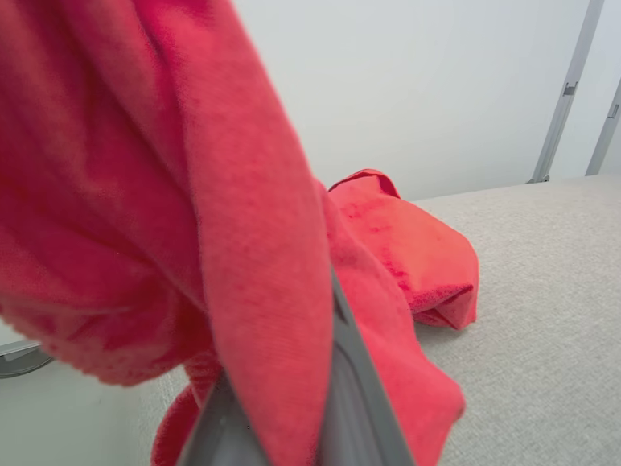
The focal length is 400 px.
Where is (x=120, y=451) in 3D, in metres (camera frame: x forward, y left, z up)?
(0.573, 0.289, -0.332)

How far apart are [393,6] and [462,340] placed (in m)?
0.682

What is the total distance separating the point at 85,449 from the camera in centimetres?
57.2

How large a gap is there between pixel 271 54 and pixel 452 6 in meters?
0.415

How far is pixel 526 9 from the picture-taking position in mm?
915

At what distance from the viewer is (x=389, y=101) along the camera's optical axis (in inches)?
32.99

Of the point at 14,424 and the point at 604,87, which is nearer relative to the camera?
the point at 14,424

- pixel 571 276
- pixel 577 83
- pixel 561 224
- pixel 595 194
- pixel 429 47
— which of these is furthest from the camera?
pixel 577 83

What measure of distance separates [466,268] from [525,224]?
0.246 metres

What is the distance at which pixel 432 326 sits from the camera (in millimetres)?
296

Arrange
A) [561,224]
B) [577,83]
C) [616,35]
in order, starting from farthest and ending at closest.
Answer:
[577,83], [616,35], [561,224]

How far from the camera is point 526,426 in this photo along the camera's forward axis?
224mm

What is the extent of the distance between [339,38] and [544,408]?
67.5 centimetres

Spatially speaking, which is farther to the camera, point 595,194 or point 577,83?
point 577,83

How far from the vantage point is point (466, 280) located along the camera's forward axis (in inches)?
10.74

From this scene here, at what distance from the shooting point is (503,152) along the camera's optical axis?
1.115 meters

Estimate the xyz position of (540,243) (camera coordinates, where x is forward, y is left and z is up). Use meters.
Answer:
(0.432, -0.252, -0.012)

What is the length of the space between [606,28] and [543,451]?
1132mm

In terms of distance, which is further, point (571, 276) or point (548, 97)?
point (548, 97)

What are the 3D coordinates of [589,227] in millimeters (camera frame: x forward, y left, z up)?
(475, -337, 7)

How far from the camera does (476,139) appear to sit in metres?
1.034

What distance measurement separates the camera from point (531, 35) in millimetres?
961

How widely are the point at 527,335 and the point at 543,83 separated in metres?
1.027
